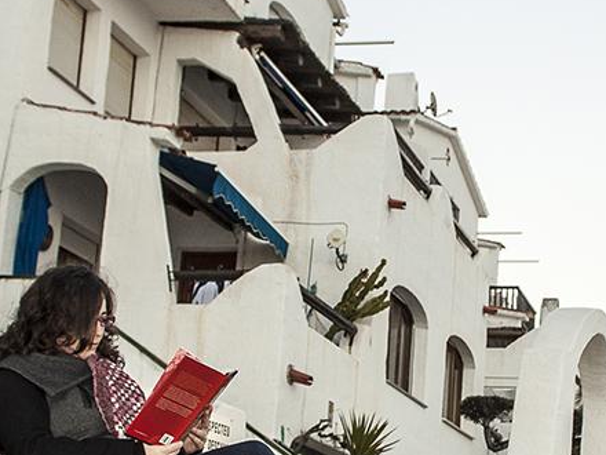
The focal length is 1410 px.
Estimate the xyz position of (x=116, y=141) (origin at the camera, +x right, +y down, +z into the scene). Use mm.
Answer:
(-2163, -993, 16601)

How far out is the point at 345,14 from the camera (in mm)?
26867

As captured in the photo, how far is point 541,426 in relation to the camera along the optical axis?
31.1 ft

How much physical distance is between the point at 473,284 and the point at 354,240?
7.61 metres

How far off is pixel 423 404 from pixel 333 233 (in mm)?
5364

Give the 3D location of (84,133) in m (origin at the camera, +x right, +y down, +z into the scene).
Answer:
(-2.52, -1.08, 16.58)

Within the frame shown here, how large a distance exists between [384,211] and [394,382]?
4163mm

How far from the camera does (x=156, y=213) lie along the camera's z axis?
16.5 m

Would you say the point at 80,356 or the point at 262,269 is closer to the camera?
the point at 80,356

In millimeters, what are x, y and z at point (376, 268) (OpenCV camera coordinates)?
(1080, 595, 20617)

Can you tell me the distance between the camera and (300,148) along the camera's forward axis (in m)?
22.7

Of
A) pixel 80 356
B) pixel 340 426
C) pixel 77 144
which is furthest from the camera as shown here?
pixel 340 426

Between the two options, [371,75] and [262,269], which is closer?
[262,269]

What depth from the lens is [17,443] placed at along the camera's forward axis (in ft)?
14.7

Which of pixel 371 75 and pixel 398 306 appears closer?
pixel 398 306

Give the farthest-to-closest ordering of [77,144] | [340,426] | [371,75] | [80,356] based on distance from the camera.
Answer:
[371,75] → [340,426] → [77,144] → [80,356]

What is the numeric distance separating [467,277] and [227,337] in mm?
11012

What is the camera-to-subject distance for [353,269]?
20789 mm

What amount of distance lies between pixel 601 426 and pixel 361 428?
322 inches

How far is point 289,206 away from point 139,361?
6977 mm

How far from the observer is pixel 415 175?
22.8m

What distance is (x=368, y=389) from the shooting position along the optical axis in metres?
20.9

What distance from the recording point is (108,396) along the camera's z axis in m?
4.72
